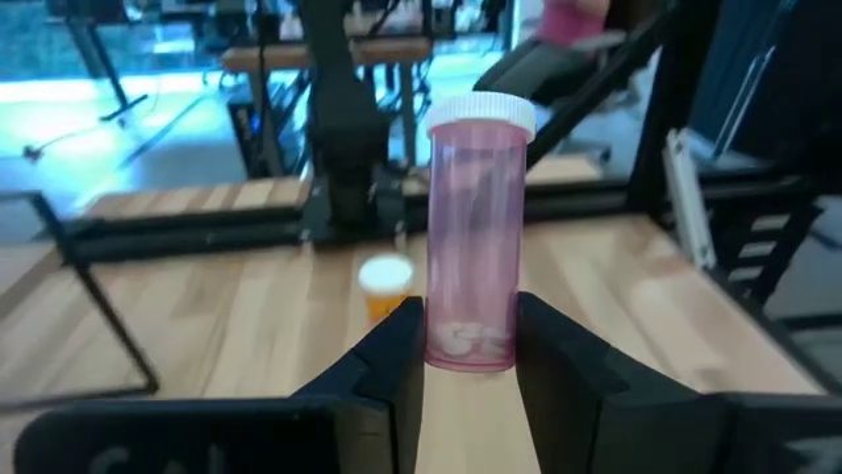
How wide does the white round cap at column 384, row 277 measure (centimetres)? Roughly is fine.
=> Approximately 4 centimetres.
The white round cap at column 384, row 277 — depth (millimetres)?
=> 354 millimetres or so.
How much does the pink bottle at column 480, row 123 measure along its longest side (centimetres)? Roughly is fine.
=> Somewhere around 6 centimetres.
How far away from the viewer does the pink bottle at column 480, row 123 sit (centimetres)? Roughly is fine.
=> About 9 centimetres.
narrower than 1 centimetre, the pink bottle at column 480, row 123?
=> no
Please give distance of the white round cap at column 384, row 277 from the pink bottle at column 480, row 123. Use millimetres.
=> Best guess: 270 millimetres.
